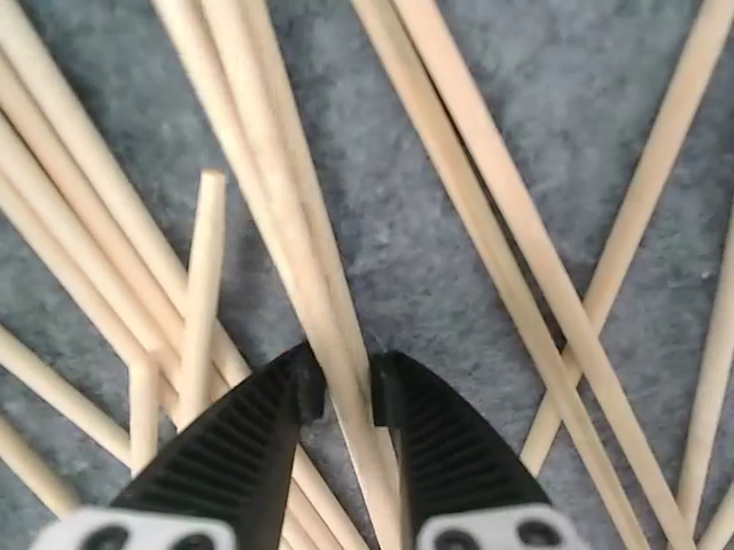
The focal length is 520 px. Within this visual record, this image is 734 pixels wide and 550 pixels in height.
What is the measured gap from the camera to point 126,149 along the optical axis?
3.61 inches

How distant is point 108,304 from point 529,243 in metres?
0.084

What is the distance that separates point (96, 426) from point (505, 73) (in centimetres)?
11.4

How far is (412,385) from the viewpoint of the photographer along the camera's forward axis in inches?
4.16

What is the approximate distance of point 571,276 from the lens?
0.338ft

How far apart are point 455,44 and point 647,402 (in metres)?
0.088

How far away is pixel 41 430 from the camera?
121 millimetres

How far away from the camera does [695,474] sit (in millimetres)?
127

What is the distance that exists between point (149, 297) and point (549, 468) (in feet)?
0.328

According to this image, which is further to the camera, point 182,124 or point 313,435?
point 313,435

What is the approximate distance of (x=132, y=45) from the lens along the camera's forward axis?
0.084 metres

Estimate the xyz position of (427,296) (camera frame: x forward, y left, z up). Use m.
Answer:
(0.105, -0.010, -0.004)

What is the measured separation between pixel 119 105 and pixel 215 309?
41 millimetres

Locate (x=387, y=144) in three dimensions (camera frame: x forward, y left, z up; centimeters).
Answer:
(9.1, -0.1, 2.3)

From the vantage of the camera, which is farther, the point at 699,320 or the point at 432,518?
the point at 699,320

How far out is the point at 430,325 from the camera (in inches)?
4.25

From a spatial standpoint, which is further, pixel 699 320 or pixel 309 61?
pixel 699 320

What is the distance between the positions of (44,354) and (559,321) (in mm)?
109

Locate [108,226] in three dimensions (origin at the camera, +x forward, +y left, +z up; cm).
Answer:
(9.5, 4.9, 0.9)

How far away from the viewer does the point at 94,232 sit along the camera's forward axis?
3.74 inches

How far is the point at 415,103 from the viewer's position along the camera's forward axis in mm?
87
